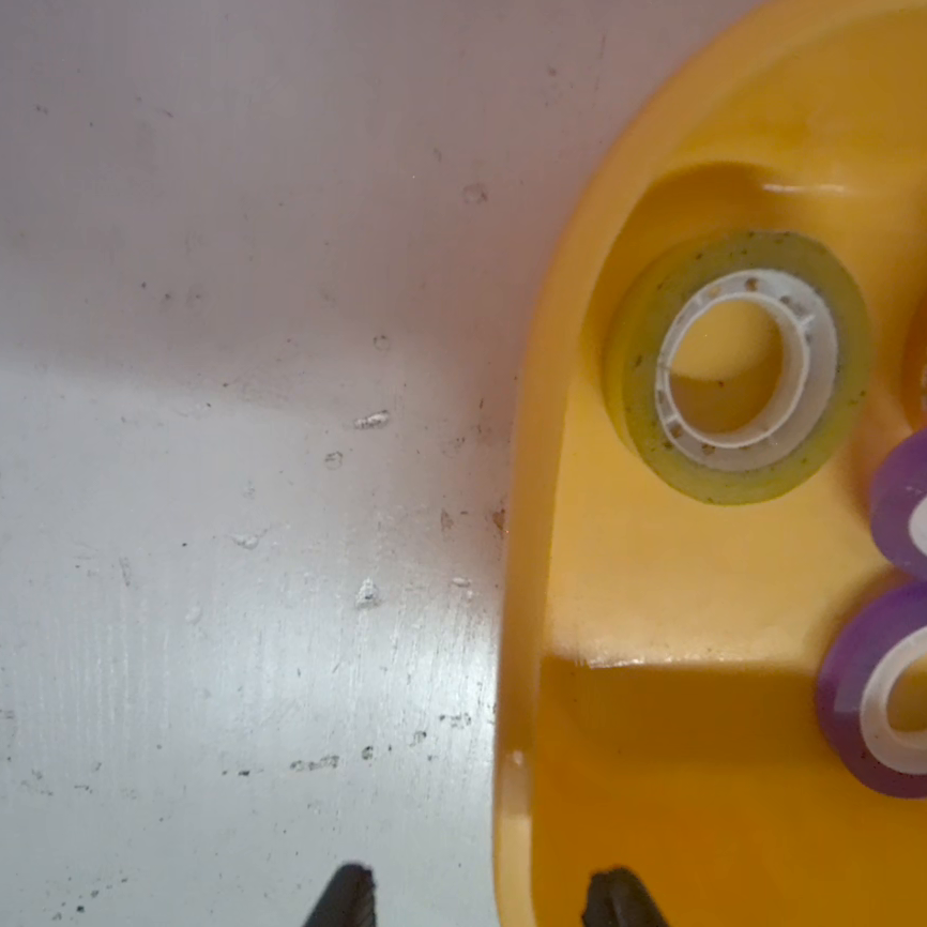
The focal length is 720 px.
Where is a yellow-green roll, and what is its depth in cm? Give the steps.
Pixel: (722, 462)
Endpoints: (603, 367), (868, 367)
Size in pixels = 868 - 603 = 265 px
Real size ≈ 5.2 cm
Depth = focal length × real size / size in pixels = 720 × 5.2 / 265 = 14.1 cm
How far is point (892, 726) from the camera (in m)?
0.179
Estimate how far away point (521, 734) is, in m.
0.109
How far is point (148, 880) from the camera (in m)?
0.184
